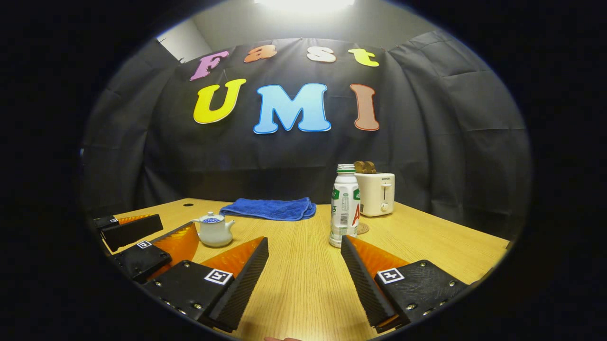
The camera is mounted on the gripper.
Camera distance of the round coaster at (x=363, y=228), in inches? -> Approximately 14.6 inches.
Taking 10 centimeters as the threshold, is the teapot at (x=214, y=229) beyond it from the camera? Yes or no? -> Yes.
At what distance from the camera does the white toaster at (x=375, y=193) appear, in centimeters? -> Approximately 44.1 centimeters.
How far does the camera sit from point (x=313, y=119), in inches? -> Approximately 24.5 inches.
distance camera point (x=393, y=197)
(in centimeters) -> Approximately 45.1 centimeters.
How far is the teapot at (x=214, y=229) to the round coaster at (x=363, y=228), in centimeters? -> Approximately 37.0 centimeters.
